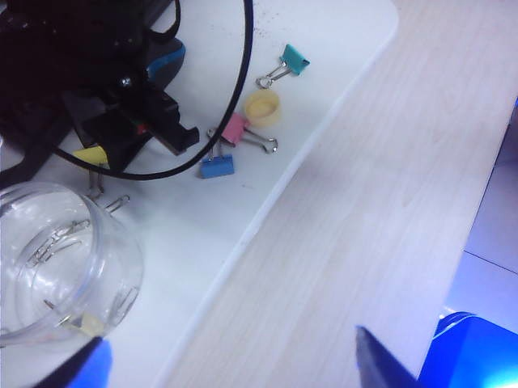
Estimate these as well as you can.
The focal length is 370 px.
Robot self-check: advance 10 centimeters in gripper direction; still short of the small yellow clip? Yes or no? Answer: Yes.
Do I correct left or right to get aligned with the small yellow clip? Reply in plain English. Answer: I'm going with left.
